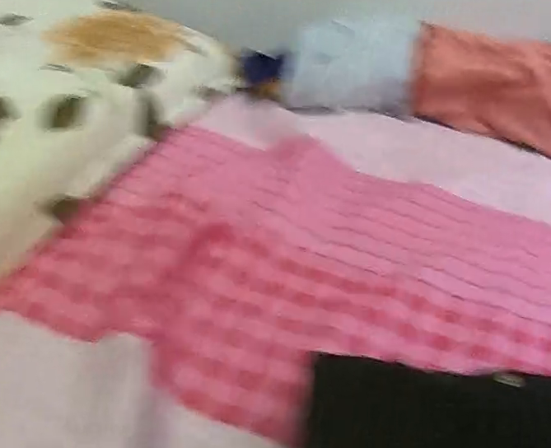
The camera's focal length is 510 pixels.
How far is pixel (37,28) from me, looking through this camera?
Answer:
20.8 inches
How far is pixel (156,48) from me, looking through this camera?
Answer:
21.7 inches
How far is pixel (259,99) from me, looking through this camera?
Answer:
24.0 inches
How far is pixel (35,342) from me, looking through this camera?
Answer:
12.6 inches
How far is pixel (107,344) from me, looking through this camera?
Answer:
11.7 inches
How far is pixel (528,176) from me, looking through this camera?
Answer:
19.0 inches
